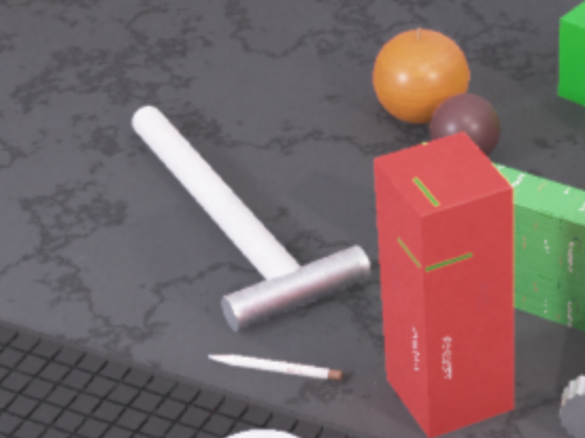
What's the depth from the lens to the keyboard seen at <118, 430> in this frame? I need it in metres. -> 1.24
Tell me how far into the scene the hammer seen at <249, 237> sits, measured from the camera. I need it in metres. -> 1.39
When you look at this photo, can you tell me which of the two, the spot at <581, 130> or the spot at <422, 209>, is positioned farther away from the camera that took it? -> spot at <581, 130>
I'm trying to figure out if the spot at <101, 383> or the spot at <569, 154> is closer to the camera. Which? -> spot at <101, 383>
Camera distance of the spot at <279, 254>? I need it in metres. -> 1.37
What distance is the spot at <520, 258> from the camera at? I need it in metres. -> 1.31
